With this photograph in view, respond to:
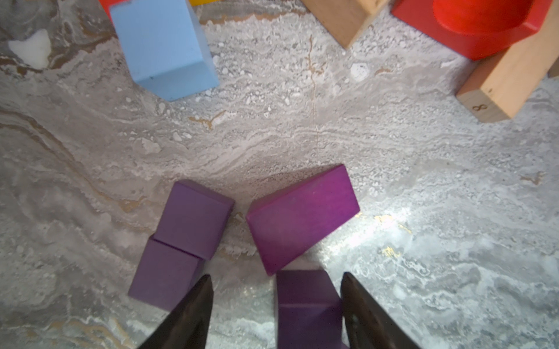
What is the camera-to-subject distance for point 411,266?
12.2cm

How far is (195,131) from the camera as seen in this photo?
11.1cm

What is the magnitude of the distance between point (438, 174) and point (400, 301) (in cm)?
7.7

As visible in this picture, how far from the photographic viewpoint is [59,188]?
10.9 cm

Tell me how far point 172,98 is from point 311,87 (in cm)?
7.6

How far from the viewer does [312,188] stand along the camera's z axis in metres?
0.10

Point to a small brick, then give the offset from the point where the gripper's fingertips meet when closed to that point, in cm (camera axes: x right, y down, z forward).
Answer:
(305,302), offset (1.3, 0.6, -0.6)

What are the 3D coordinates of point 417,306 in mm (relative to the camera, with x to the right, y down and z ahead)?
(88, 80, 123)

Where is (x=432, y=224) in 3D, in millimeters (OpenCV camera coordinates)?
(96, 31, 121)

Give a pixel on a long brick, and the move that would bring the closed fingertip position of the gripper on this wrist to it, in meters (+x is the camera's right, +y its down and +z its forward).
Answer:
(302, 218), offset (0.012, -0.028, 0.003)

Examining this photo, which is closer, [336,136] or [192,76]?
[192,76]

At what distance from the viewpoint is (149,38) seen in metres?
0.08

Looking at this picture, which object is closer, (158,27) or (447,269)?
(158,27)

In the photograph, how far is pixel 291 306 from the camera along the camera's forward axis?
3.45 inches

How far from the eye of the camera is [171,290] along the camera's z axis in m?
0.10

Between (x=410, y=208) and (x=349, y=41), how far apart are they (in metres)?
0.10

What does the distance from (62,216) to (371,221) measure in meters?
0.18

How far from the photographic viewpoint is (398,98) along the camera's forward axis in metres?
0.12

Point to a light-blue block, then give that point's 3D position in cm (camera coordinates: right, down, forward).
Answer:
(163, 45), at (-4.6, -4.8, 7.9)
